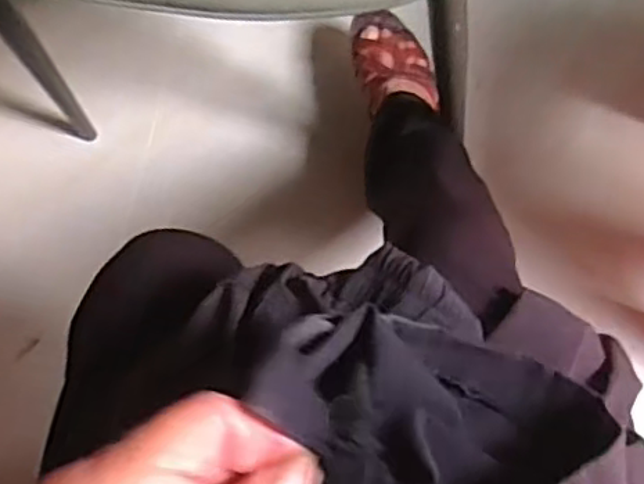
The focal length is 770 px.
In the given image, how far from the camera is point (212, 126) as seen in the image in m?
0.927

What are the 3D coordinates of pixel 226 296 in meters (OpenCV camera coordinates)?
(-0.043, 0.025, 0.386)

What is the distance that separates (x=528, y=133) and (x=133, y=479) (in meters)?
0.773

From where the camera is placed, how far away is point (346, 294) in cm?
37.5

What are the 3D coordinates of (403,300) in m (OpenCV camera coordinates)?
(0.040, 0.027, 0.360)

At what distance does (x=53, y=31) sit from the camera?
2.919 ft

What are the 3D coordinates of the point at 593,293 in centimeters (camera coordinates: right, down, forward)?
(32.1, 6.1, 87.5)

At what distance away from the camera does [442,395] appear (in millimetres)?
287

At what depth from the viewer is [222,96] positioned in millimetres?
926

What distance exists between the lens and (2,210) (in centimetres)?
92.3

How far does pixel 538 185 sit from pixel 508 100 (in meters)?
0.109

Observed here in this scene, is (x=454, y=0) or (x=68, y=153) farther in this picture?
(x=68, y=153)

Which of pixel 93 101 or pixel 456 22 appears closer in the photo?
pixel 456 22

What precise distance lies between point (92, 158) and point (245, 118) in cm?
17.6

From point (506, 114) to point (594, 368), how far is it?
0.530 metres

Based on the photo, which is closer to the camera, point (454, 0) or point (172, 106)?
point (454, 0)

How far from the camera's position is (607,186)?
0.878 metres

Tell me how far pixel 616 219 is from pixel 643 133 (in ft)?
0.351

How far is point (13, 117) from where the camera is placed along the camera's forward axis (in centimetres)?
94.4

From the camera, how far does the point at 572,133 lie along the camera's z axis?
890 millimetres

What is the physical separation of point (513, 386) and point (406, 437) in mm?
63
